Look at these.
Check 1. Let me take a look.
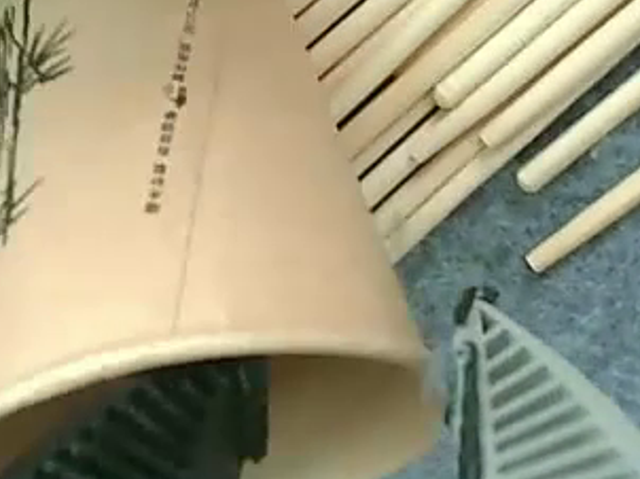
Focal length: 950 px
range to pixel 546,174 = 19.9 centimeters.
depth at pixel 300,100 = 13.1 centimeters.
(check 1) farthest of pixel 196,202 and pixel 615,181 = Pixel 615,181.
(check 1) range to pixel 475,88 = 18.9 centimeters.
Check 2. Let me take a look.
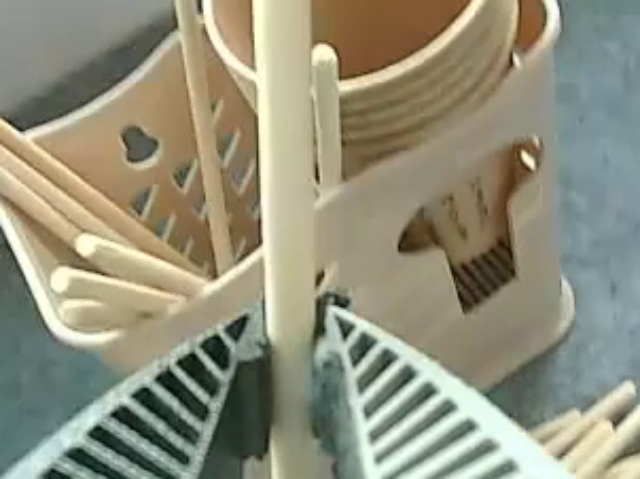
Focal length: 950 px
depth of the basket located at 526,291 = 32.8 centimeters.
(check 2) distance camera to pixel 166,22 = 50.1 centimeters.
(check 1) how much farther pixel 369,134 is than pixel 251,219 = 8.8 centimeters.
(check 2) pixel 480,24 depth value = 21.1 centimeters.
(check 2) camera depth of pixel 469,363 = 34.1 centimeters.
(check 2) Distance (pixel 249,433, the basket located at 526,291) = 21.9 centimeters.
